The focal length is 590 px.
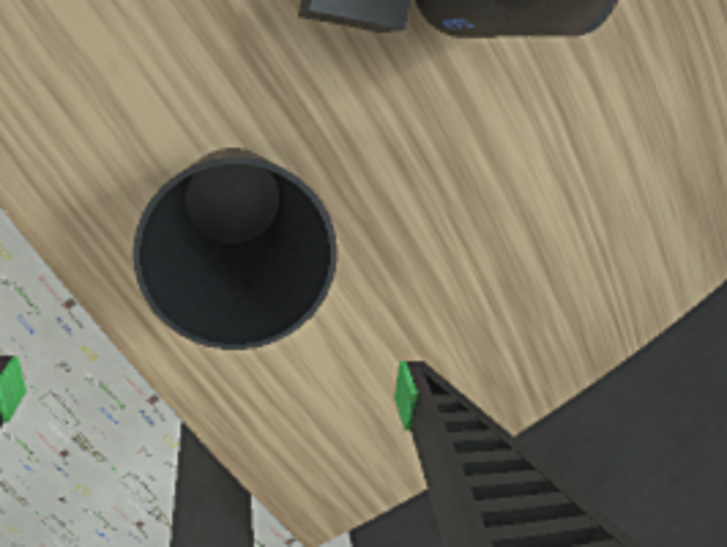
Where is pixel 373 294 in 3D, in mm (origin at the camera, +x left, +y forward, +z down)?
(-7, 398, 14)

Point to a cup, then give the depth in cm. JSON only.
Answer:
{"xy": [233, 252], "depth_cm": 34.8}

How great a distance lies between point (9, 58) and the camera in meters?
0.289

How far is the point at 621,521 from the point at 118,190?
521 mm

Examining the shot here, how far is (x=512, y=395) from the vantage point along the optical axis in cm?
45.9

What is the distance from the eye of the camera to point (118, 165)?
330 millimetres

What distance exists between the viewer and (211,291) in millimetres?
301

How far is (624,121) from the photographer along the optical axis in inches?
15.55

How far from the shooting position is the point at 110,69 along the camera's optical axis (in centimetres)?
30.8

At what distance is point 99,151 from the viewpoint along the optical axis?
1.062ft

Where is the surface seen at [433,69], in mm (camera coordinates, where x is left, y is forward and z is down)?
(-47, 353, -127)

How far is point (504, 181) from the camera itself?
0.390 m
